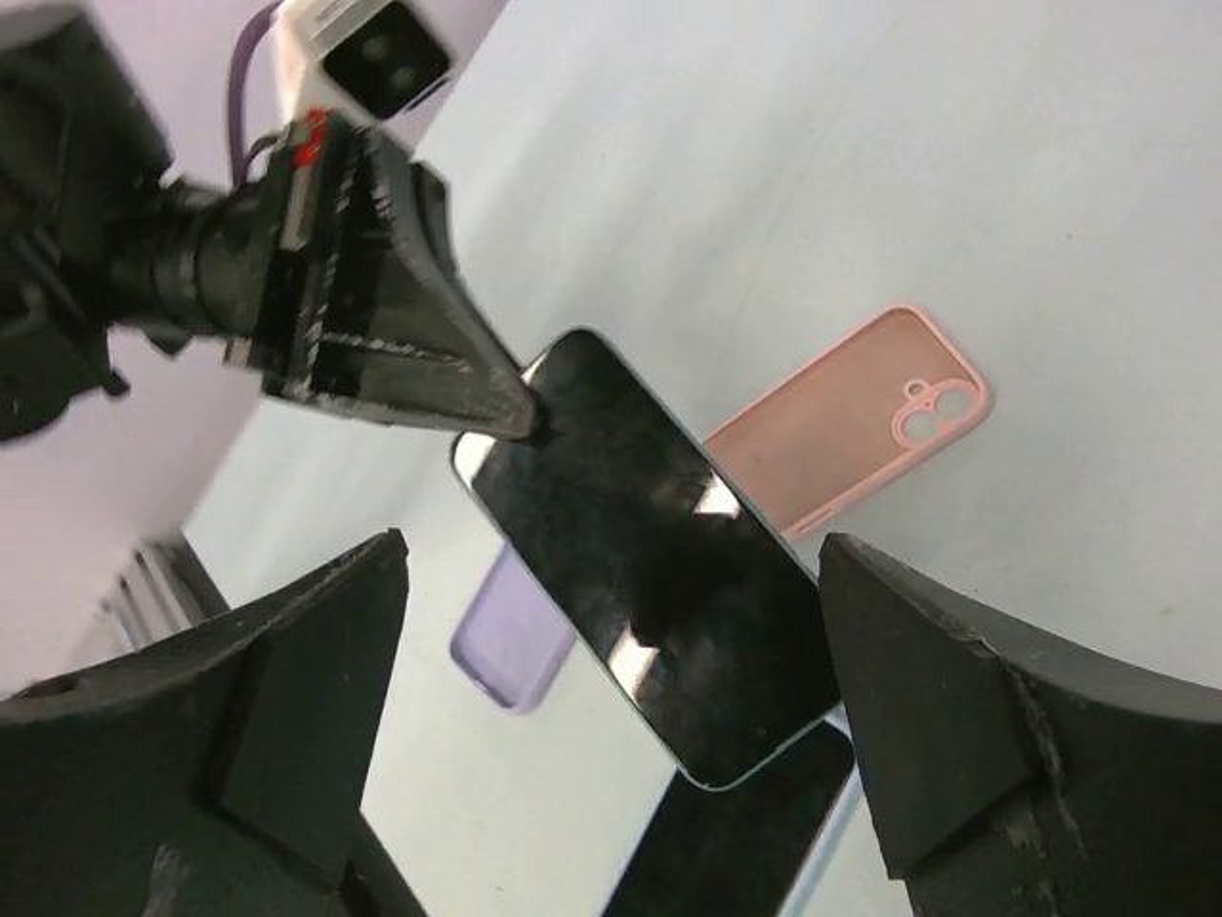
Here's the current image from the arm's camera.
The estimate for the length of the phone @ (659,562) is 13.4cm.
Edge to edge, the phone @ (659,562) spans 6.9cm.
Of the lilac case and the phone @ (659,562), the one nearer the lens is the phone.
